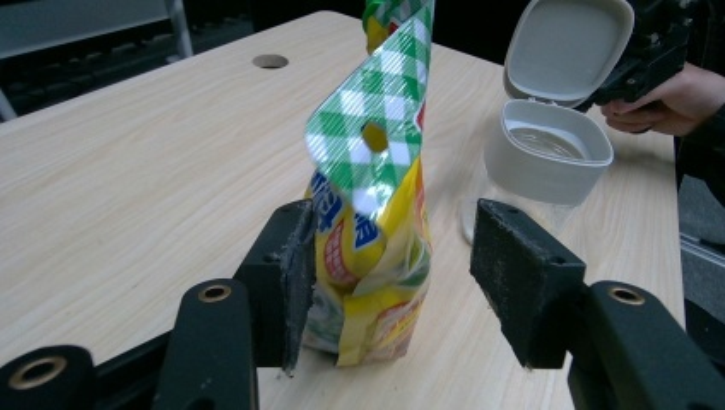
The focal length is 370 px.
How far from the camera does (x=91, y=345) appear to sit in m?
0.218

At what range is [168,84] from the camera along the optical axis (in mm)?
444

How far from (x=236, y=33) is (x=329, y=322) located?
247.1 cm

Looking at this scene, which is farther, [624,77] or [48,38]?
[48,38]

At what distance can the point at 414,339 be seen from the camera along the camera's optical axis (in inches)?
9.60

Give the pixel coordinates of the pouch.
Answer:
[377,212]

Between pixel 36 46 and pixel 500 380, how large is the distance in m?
1.913

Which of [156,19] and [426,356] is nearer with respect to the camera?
[426,356]

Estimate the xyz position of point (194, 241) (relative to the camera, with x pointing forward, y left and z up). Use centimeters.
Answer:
(28.1, 12.7, -2.9)

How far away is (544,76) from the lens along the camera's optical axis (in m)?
0.282

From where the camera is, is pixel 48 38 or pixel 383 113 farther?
pixel 48 38

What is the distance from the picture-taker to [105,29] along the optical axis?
5.115 ft

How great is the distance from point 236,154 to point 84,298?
0.570 feet

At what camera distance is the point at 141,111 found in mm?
397

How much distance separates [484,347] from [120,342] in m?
0.229

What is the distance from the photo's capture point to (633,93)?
1.112 feet

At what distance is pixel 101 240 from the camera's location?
27.3cm

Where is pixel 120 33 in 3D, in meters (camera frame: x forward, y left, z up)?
(1.887, 1.236, 0.880)
